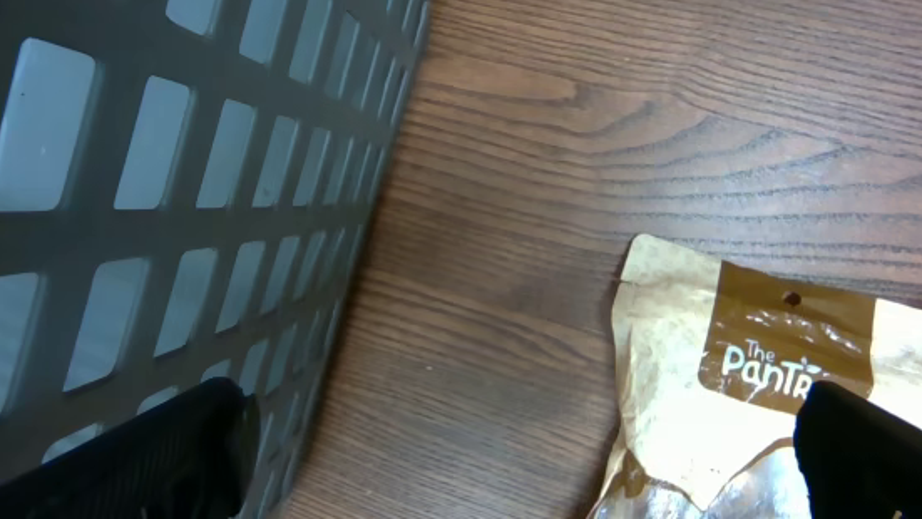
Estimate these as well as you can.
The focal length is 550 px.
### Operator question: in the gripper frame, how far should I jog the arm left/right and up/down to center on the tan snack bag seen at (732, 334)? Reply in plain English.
The gripper should go 99 millimeters to the right and 79 millimeters down.

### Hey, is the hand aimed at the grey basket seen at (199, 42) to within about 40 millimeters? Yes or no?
No.

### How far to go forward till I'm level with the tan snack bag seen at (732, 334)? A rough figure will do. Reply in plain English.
123 millimeters.

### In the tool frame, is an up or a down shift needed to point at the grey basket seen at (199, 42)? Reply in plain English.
In the gripper's frame, the vertical direction toward the grey basket seen at (199, 42) is up.

